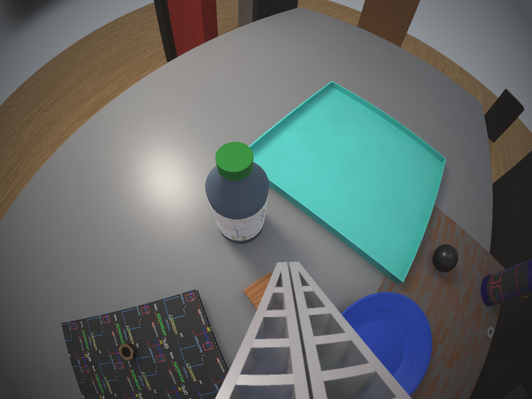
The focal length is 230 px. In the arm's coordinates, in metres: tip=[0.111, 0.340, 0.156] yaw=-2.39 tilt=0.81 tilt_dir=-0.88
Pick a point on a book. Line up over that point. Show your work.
Book: pixel (160, 346)
Going straight down, the gripper lands at: (267, 294)
Gap right in the image ≈ -0.122 m
Gap up in the image ≈ -0.068 m
Image right, in the arm's axes = (cos(yaw), sin(yaw)) = (cos(-2.39), sin(-2.39)) = (-0.731, -0.683)
Image up, in the arm's axes = (-sin(yaw), cos(yaw)) = (0.683, -0.731)
Move = gap right × image right + gap up × image up = -0.122 × (-0.731, -0.683) + (-0.068) × (0.683, -0.731) = (0.043, 0.133) m
New position = tip + move = (0.111, 0.340) + (0.043, 0.133) = (0.154, 0.473) m
Distance to move = √(0.043² + 0.133²) = 0.140 m
Lined up before the move (within 0.02 m)? 0.140 ≥ 0.02, so no
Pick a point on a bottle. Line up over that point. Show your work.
Bottle: pixel (237, 193)
Going straight down, the gripper lands at: (267, 294)
Gap right in the image ≈ -0.029 m
Gap up in the image ≈ 0.076 m
Image right, in the arm's axes = (cos(yaw), sin(yaw)) = (cos(-2.39), sin(-2.39)) = (-0.731, -0.683)
Image up, in the arm's axes = (-sin(yaw), cos(yaw)) = (0.683, -0.731)
Move = gap right × image right + gap up × image up = -0.029 × (-0.731, -0.683) + 0.076 × (0.683, -0.731) = (0.073, -0.036) m
New position = tip + move = (0.111, 0.340) + (0.073, -0.036) = (0.184, 0.304) m
Distance to move = √(0.073² + (-0.036)²) = 0.081 m
Lined up before the move (within 0.02 m)? 0.081 ≥ 0.02, so no
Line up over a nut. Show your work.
Nut: pixel (124, 353)
Going straight down, the gripper lands at: (267, 294)
Gap right in the image ≈ -0.168 m
Gap up in the image ≈ -0.086 m
Image right, in the arm's axes = (cos(yaw), sin(yaw)) = (cos(-2.39), sin(-2.39)) = (-0.731, -0.683)
Image up, in the arm's axes = (-sin(yaw), cos(yaw)) = (0.683, -0.731)
Move = gap right × image right + gap up × image up = -0.168 × (-0.731, -0.683) + (-0.086) × (0.683, -0.731) = (0.064, 0.178) m
New position = tip + move = (0.111, 0.340) + (0.064, 0.178) = (0.175, 0.518) m
Distance to move = √(0.064² + 0.178²) = 0.189 m
Lined up before the move (within 0.02 m)? 0.189 ≥ 0.02, so no
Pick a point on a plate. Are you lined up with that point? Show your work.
Plate: pixel (394, 335)
Going straight down, the gripper lands at: (267, 294)
Gap right in the image ≈ 0.167 m
Gap up in the image ≈ -0.071 m
Image right, in the arm's axes = (cos(yaw), sin(yaw)) = (cos(-2.39), sin(-2.39)) = (-0.731, -0.683)
Image up, in the arm's axes = (-sin(yaw), cos(yaw)) = (0.683, -0.731)
Move = gap right × image right + gap up × image up = 0.167 × (-0.731, -0.683) + (-0.071) × (0.683, -0.731) = (-0.171, -0.062) m
New position = tip + move = (0.111, 0.340) + (-0.171, -0.062) = (-0.060, 0.278) m
Distance to move = √((-0.171)² + (-0.062)²) = 0.182 m
Lined up (within 0.02 m)? 0.182 ≥ 0.02, so no
